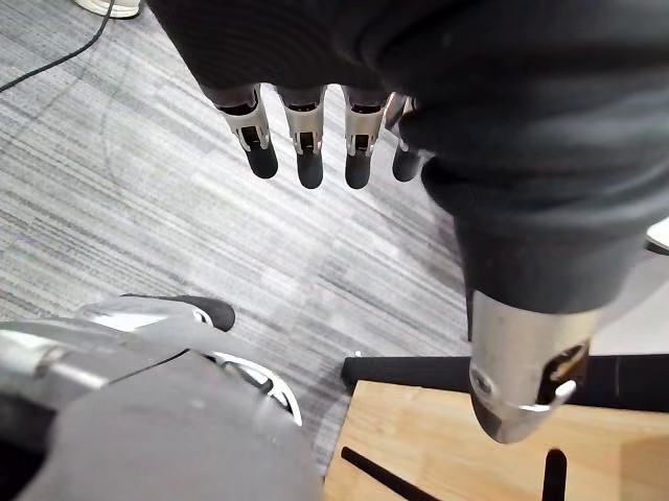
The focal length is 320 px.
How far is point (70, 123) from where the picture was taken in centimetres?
66.7

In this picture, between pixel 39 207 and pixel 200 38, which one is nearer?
pixel 200 38

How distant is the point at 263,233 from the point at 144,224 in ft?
0.86

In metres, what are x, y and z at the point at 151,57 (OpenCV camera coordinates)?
(-0.488, -0.515, 0.803)

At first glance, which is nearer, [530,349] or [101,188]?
[530,349]

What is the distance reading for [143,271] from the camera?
653mm

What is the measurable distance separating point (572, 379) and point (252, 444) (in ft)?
0.56

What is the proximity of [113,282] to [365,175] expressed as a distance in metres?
0.63

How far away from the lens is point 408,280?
1.02 meters

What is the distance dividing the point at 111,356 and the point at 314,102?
18.2cm

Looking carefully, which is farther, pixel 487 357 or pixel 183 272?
pixel 183 272

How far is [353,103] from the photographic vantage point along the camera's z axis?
5.54 inches

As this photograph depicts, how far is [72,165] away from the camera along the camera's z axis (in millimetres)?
647

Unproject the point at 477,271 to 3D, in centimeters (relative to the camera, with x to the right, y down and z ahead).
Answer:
(3.0, 0.3, 7.1)

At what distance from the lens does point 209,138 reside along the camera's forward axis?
825 mm

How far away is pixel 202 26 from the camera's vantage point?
0.07 meters

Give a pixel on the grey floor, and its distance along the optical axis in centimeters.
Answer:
[157,208], 70.7 centimeters

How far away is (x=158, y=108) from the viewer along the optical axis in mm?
779
